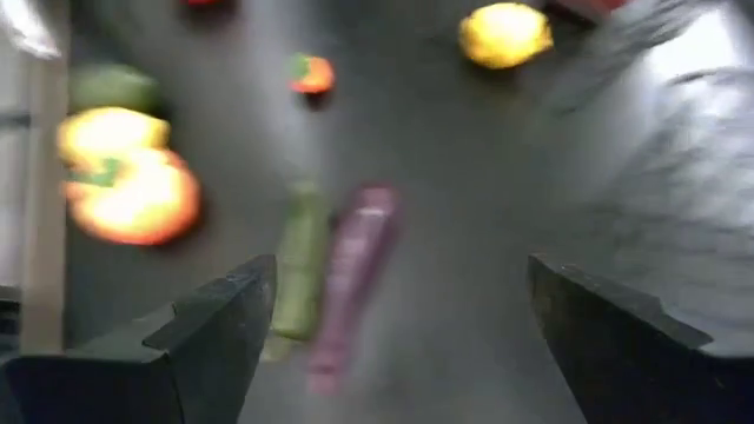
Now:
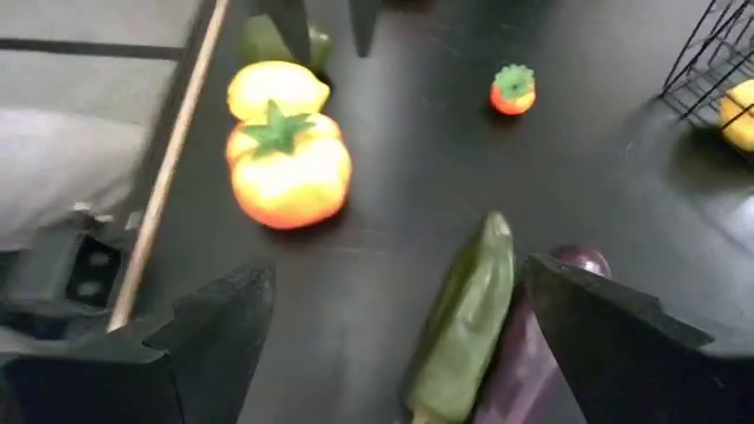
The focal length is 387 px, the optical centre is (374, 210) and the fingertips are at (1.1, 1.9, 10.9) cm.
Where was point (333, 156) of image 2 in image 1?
[164, 181]
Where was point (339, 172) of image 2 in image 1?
[177, 189]
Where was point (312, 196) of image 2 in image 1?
[161, 213]
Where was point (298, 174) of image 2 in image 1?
[140, 201]
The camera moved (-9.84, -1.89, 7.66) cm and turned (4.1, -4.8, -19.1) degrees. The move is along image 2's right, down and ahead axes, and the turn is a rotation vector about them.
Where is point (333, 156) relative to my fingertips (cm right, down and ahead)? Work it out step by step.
Match in image 1: (164, 181)
Lens distortion: small
Corrected for the turn = (164, 181) rotated by (-4.1, 4.8, 19.1) degrees = (221, 150)
Disparity in x = 221 - 333 = -112 px
Pixels from centre = 221 - 374 = -153 px
Depth = (focal length × move right - pixels from centre × move ahead) / disparity = (387 × (-9.84) - (-153) × 7.66) / (-112) = (-3808.08 - (-1171.98)) / (-112) = -2636.1 / (-112) = 23.5 cm
Right of the camera = (x - centre x) × depth / focal length = (333 - 374) × 23.5 / 387 = -2.5 cm
Down from the camera = (y - centre y) × depth / focal length = (156 - 210) × 23.5 / 387 = -3.3 cm
Offset = (right, down, depth) - fingertips = (-2.5, -3.3, 23.5) - (1.1, 1.9, 10.9) = (-3.6, -5.2, 12.6) cm
Between the fingers? no
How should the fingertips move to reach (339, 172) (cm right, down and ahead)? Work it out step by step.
Match in image 1: (177, 189)
Lens distortion: small
Corrected for the turn = (177, 189) rotated by (-4.1, 4.8, 19.1) degrees = (229, 161)
Disparity in x = 229 - 339 = -110 px
Pixels from centre = 229 - 374 = -145 px
Depth = (focal length × move right - pixels from centre × move ahead) / disparity = (387 × (-9.84) - (-145) × 7.66) / (-110) = (-3808.08 - (-1110.7)) / (-110) = -2697.38 / (-110) = 24.5 cm
Right of the camera = (x - centre x) × depth / focal length = (339 - 374) × 24.5 / 387 = -2.2 cm
Down from the camera = (y - centre y) × depth / focal length = (172 - 210) × 24.5 / 387 = -2.4 cm
Offset = (right, down, depth) - fingertips = (-2.2, -2.4, 24.5) - (1.1, 1.9, 10.9) = (-3.3, -4.3, 13.6) cm
Between the fingers? no
